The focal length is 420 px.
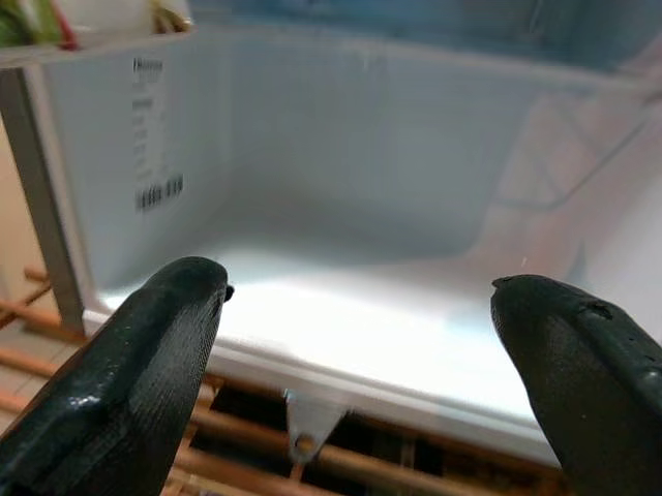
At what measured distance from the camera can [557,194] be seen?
0.37 meters

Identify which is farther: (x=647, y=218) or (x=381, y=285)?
(x=381, y=285)

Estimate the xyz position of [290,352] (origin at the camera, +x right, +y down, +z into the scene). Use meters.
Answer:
(-0.027, 0.076, 0.287)

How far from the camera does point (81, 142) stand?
0.878ft

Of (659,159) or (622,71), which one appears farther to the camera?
(622,71)

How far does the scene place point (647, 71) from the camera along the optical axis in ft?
0.89

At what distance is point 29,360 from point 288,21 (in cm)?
35.6

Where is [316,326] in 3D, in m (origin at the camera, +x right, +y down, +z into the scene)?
(-0.010, 0.063, 0.313)

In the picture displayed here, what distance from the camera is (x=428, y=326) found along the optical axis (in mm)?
327

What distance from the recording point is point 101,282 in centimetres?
30.8

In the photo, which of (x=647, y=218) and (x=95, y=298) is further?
(x=95, y=298)

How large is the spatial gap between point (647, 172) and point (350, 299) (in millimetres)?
217

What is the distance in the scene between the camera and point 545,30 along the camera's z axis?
1.515 ft

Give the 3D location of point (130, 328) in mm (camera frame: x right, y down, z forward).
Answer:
(-31, 14, 66)

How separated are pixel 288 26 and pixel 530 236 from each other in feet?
0.96

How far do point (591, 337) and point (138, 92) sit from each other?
0.32 meters

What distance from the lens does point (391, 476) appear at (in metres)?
0.29

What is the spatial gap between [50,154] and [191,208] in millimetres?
149

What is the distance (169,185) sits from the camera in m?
0.36

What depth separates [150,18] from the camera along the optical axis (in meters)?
0.16
